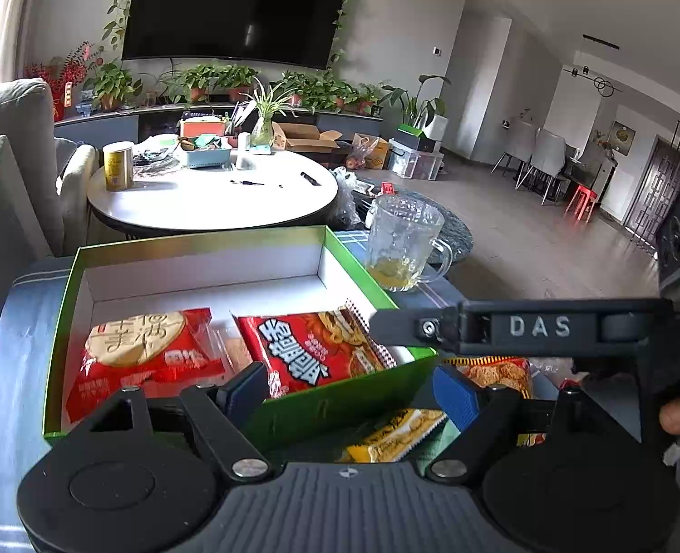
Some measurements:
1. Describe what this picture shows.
A black gripper is held over a green-edged box and snack packets on a blue cloth, with a living room with a round white table, plants and a television behind.
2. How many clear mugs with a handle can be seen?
One mug
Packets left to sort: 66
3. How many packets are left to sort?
66 packets
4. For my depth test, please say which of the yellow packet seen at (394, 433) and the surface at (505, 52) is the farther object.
the surface at (505, 52)
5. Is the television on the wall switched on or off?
The television looks switched off.
